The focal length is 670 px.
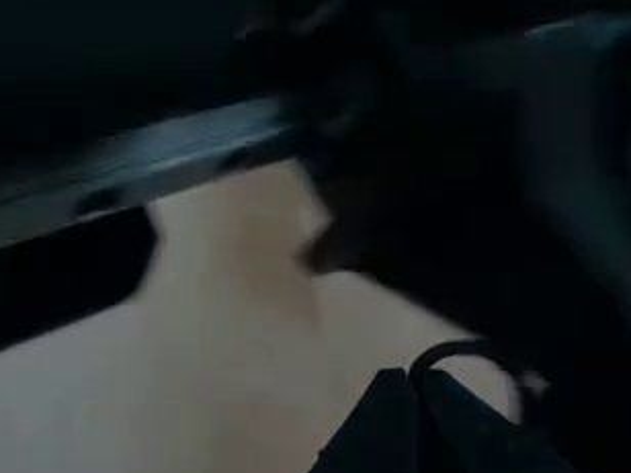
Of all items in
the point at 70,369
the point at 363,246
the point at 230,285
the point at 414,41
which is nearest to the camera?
the point at 414,41

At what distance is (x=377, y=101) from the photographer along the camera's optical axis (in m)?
0.091

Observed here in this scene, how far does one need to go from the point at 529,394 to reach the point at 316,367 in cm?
11.9

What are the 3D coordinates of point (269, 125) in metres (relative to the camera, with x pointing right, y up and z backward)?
(-0.006, 0.014, -0.090)

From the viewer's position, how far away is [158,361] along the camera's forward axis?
0.220 metres

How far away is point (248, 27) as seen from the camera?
0.217 ft

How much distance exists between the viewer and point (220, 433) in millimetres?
204

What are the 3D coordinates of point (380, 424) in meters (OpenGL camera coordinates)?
(0.008, -0.023, -0.081)

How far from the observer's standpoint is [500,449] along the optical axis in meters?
0.073

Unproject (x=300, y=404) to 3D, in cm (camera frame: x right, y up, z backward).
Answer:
(-0.5, -5.5, -21.5)

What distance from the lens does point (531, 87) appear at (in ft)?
0.285

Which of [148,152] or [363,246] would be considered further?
[363,246]

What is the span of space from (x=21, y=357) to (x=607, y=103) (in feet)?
0.613

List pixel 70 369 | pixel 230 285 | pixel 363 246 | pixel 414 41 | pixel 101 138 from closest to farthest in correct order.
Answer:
pixel 101 138 < pixel 414 41 < pixel 363 246 < pixel 70 369 < pixel 230 285

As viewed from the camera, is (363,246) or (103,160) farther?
(363,246)

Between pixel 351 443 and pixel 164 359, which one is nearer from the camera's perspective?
pixel 351 443

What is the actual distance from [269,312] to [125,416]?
0.204 feet

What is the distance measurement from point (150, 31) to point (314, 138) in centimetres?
3.9

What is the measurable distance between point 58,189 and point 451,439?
0.170 feet

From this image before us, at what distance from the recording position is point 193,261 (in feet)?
0.833

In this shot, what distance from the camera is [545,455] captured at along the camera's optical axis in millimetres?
72

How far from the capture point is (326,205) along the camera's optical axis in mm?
110
